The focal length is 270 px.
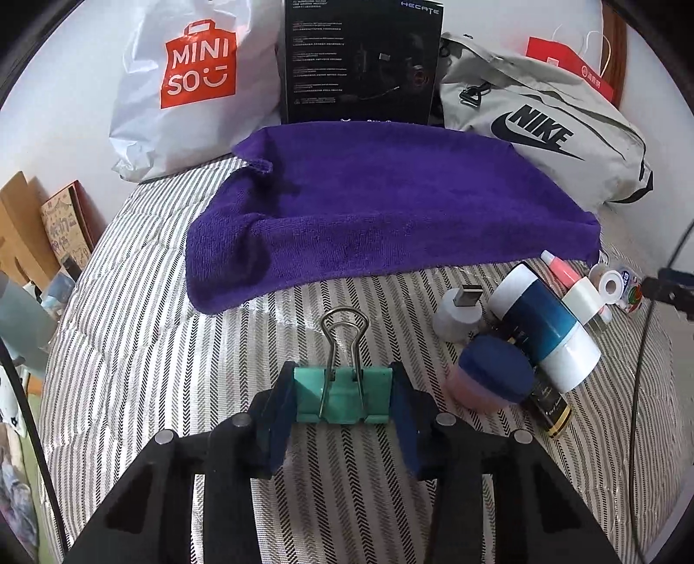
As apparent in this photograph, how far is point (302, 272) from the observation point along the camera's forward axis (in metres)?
0.155

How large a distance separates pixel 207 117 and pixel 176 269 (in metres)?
0.189

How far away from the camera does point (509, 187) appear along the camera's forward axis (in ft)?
0.835

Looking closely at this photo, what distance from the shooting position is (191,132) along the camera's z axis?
22.3 cm

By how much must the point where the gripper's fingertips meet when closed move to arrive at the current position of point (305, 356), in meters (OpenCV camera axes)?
(-0.019, -0.007, 0.001)

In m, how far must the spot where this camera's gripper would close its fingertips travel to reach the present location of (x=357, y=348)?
0.014

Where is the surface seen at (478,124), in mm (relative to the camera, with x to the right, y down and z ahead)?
(199, -259, 290)

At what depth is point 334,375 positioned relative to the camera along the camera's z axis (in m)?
0.108

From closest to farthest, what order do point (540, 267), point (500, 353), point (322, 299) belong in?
point (500, 353), point (322, 299), point (540, 267)

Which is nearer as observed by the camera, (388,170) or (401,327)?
(401,327)

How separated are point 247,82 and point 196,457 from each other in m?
0.331

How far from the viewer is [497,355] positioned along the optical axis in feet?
0.313

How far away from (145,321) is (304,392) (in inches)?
4.76

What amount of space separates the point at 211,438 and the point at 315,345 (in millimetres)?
78

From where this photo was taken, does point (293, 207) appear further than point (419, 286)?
Yes

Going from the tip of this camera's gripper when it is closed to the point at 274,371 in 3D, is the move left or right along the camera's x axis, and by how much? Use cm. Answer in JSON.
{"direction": "left", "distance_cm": 3.4}

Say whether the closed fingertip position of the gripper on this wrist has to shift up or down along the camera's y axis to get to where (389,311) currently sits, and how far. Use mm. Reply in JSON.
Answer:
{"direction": "up", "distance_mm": 29}

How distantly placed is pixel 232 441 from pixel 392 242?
128mm

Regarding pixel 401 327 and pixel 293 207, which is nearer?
pixel 401 327

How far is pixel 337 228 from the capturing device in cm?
14.0

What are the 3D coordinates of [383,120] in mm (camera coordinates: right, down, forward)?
(59, -261, 318)

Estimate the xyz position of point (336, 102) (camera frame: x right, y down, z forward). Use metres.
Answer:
(-0.009, -0.270, 0.288)

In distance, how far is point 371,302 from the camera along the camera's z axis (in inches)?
6.02

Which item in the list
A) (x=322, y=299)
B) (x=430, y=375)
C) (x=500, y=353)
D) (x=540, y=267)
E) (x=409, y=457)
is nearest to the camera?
(x=409, y=457)

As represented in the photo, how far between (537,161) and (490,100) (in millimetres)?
111

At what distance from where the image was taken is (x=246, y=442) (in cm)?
6.6

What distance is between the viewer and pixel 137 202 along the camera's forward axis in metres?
0.233
